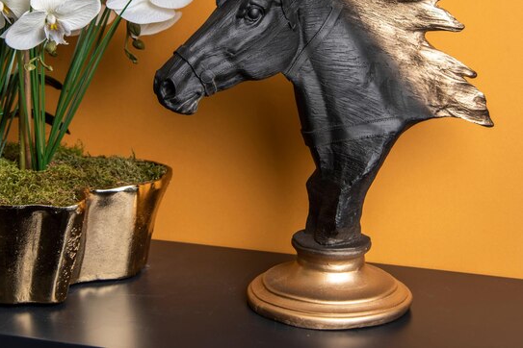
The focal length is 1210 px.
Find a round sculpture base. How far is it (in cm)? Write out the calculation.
Pixel: (327, 289)
Edge pixels: (248, 285), (410, 293)
Apparent size = √((410 − 248)² + (293 − 285)²) = 162 px
True size ≈ 15.2 cm
Depth = focal length × true size / apparent size = 1210 × 15.2 / 162 = 113.5 cm
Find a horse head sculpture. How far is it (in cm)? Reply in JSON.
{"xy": [327, 64], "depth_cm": 114.9}
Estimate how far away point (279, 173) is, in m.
1.341
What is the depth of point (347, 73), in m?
1.146
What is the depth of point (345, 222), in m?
1.147
